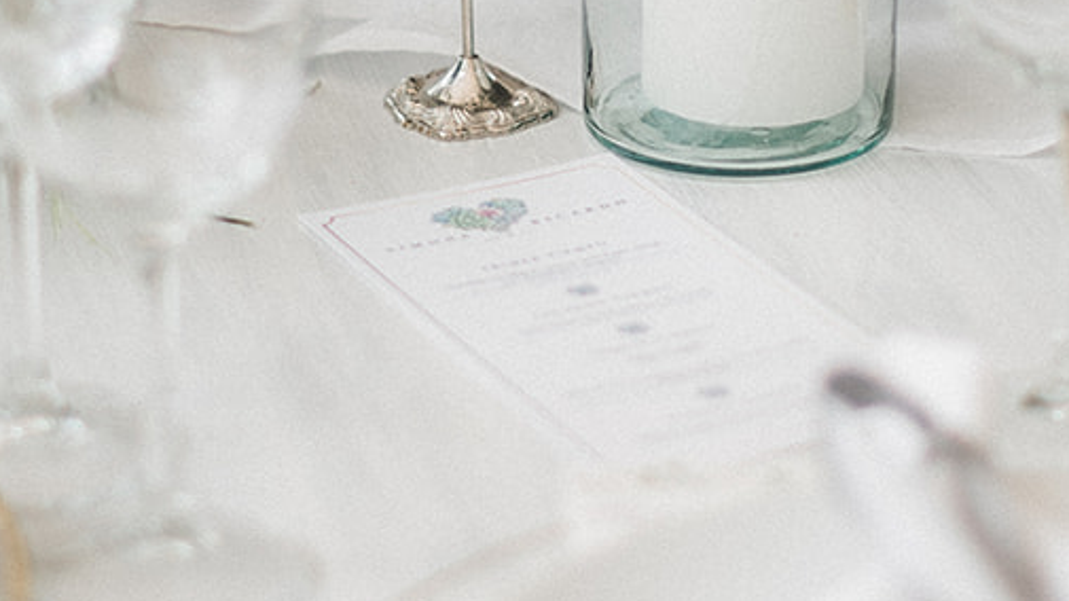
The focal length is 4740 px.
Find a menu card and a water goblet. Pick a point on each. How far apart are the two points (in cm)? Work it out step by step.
Menu card: pixel (606, 307), depth ≈ 136.3 cm
Water goblet: pixel (164, 140), depth ≈ 116.6 cm
Gap across the image ≈ 12.7 cm
Depth gap = 136.3 - 116.6 = 19.7 cm
Straight-line distance = √(gap across the image² + depth gap²) = √(12.7² + 19.7²) = 23.4 cm
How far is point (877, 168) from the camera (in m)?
1.461
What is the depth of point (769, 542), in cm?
115.3
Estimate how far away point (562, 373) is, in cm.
132.5
